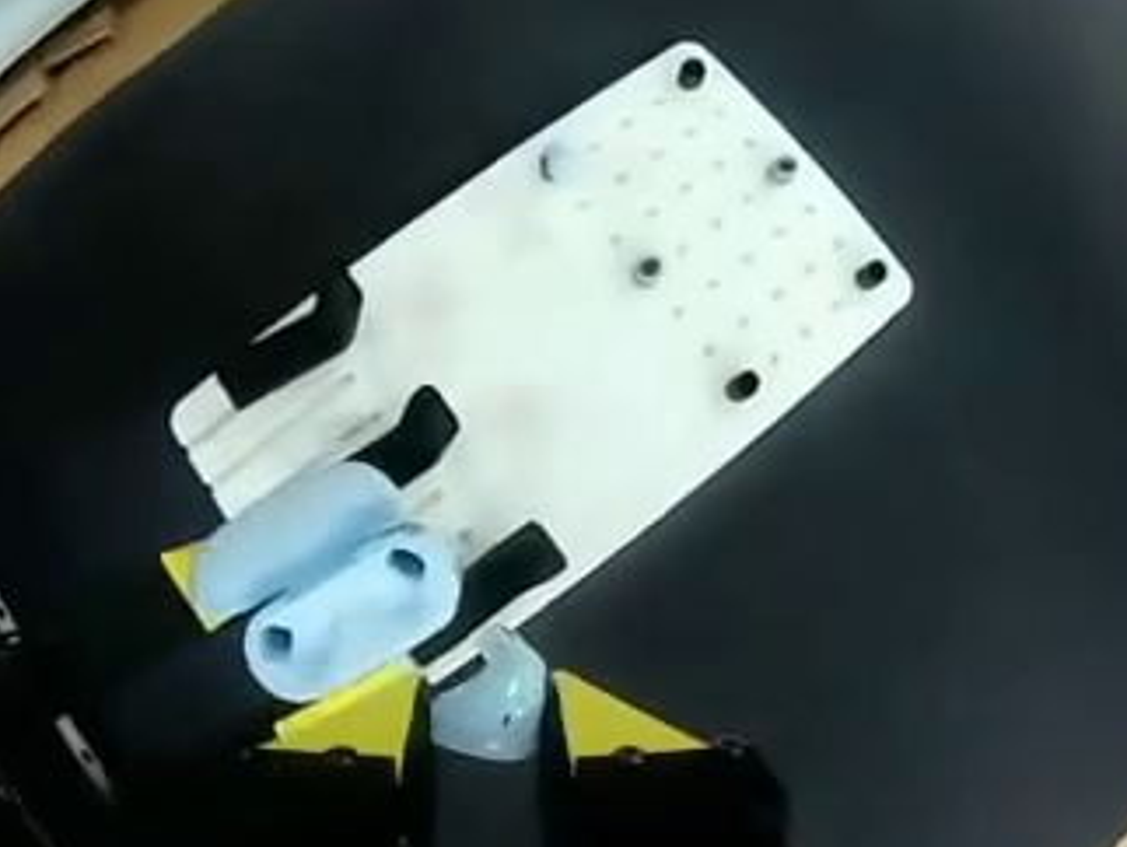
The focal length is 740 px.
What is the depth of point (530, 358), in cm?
29.5
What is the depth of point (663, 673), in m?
0.28
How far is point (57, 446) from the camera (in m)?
0.30
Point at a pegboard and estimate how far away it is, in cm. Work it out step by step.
Pixel: (642, 285)
Edge pixels: (428, 214), (662, 515)
Apparent span = sqrt((662 - 428)^2 + (515 - 214)^2) = 381 px
Real span ≈ 15.8 cm
Depth = focal length * real span / apparent span = 740 * 15.8 / 381 = 30.7 cm
